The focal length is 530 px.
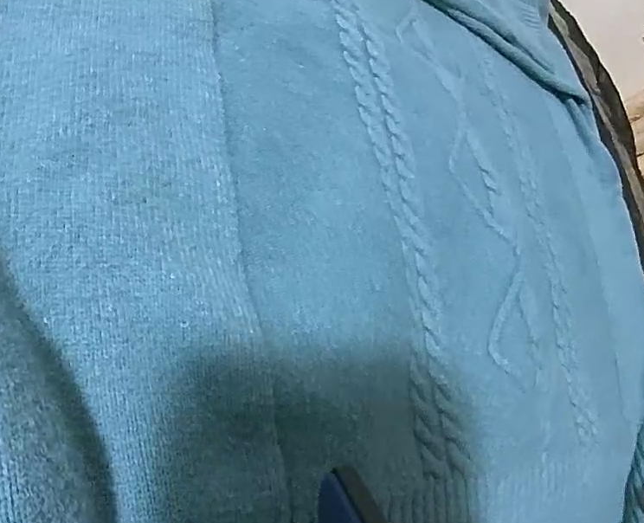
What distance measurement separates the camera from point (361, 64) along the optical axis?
216mm

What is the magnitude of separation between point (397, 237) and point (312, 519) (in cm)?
9.6

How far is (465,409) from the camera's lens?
0.546 feet

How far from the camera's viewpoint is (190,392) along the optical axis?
0.372 ft

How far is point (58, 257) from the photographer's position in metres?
0.107

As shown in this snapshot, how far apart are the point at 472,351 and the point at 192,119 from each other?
11.8 cm

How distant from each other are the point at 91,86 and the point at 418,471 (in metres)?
0.142

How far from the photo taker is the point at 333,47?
21.0 centimetres

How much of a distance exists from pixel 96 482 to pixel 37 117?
0.294 feet

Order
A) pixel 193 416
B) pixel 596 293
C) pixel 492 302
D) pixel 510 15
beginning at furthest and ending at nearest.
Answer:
pixel 510 15 → pixel 596 293 → pixel 492 302 → pixel 193 416

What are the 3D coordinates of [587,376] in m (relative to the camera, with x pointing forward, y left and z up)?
(0.243, -0.139, -0.051)

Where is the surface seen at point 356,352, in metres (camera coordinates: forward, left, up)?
(0.148, -0.010, -0.025)

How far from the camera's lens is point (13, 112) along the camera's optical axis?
11.3 centimetres

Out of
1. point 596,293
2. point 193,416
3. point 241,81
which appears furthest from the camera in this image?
point 596,293

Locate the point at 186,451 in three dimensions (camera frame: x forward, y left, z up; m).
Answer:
(0.106, 0.028, -0.041)

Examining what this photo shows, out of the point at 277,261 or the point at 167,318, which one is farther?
the point at 277,261

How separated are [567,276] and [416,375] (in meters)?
0.151

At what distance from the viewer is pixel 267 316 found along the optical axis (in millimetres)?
135

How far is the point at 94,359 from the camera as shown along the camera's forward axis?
4.06 inches

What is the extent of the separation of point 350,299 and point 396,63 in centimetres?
13.3

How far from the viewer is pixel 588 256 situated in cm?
29.7

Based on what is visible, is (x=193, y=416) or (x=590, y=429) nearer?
(x=193, y=416)

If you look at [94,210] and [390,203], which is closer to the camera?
[94,210]
